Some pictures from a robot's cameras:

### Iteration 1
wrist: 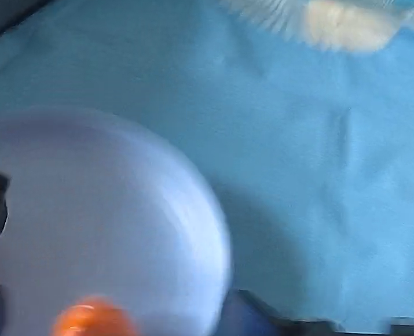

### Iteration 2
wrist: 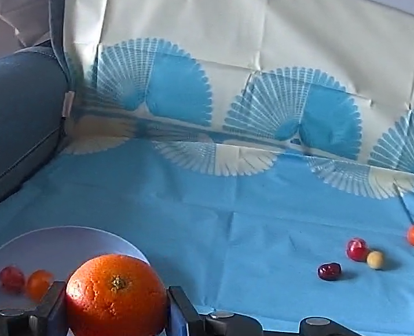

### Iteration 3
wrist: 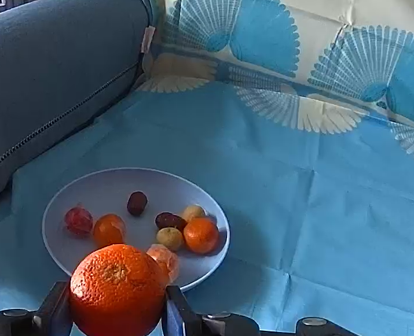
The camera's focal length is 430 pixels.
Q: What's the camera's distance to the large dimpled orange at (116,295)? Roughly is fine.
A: Somewhere near 5 inches.
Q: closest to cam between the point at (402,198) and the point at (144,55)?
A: That's the point at (402,198).
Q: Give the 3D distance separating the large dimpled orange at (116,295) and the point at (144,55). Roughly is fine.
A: Estimated: 29 inches.
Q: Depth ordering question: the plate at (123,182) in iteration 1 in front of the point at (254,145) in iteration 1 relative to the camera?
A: Yes
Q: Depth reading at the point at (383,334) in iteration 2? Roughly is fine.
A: 18 inches, roughly.
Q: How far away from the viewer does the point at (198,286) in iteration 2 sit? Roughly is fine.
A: The point at (198,286) in iteration 2 sits about 20 inches away.
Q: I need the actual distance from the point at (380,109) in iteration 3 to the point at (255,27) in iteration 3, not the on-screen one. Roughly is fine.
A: roughly 11 inches
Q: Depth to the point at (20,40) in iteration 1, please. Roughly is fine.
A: Roughly 15 inches.
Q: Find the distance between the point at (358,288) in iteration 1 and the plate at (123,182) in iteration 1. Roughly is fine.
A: 6 inches or so.
